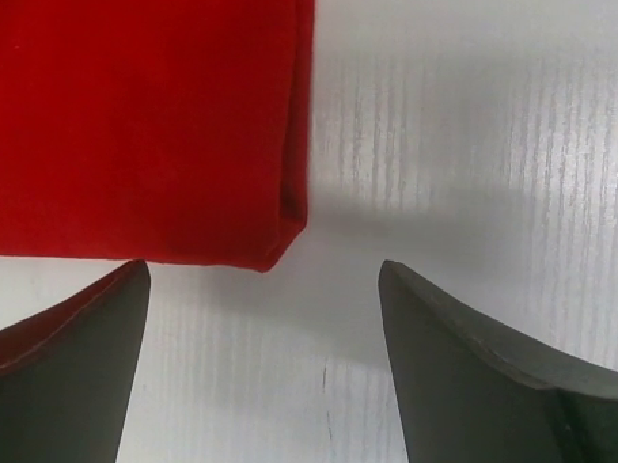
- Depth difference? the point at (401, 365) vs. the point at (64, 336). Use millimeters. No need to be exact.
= 45
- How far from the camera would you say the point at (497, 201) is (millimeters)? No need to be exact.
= 172
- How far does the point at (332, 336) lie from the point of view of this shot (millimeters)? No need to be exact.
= 195
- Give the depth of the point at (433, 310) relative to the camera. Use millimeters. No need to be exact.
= 108
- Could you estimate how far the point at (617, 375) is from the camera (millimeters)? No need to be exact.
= 79
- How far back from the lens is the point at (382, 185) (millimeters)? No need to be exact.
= 180
